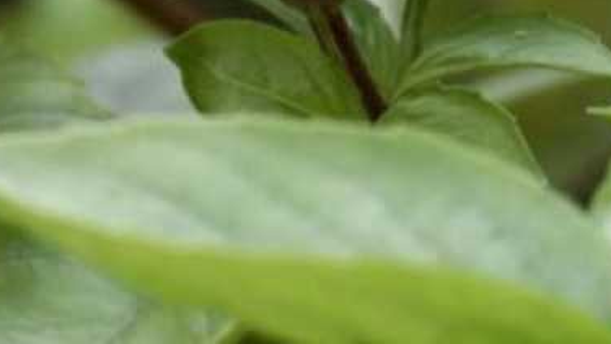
the green leaf near 512,49 distance from lens (metres) = 0.312
distance from camera to the plant stem near 341,41 (metres) = 0.314
closest to lens, pixel 378,35 or pixel 171,137 = pixel 171,137
